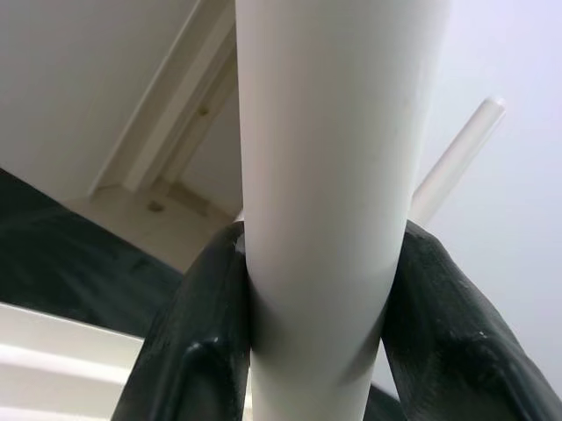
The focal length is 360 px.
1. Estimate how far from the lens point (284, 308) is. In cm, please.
6.6 cm from the camera.
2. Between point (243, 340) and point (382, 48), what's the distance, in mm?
Somewhere around 55 mm.
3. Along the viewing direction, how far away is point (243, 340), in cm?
Its depth is about 6.7 cm.
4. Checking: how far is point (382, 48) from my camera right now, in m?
0.053 m.
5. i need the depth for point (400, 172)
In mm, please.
Maybe 60 mm.
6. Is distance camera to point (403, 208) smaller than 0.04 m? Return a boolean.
false
